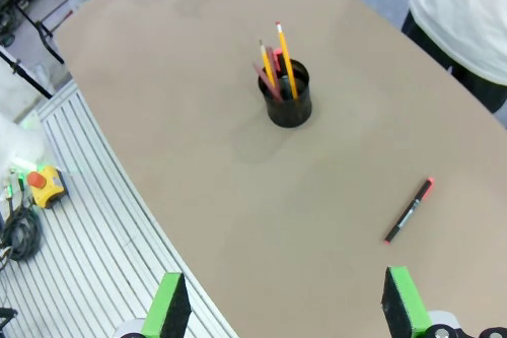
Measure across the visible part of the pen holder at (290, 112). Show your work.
Real span: about 10.2 cm
Opposite edges: (280, 69), (298, 125)
Apparent span = sqrt((298 - 280)^2 + (125 - 69)^2) = 59 px
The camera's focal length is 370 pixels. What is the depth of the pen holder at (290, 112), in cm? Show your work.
Distance from the camera = focal length * real span / apparent span = 370 * 10.2 / 59 = 64.0 cm
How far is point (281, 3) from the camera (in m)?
0.74
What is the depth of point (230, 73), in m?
0.70
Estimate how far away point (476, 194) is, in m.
0.58
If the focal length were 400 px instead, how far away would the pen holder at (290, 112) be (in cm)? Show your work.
Distance from the camera = focal length * real span / apparent span = 400 * 10.2 / 59 = 69.2 cm
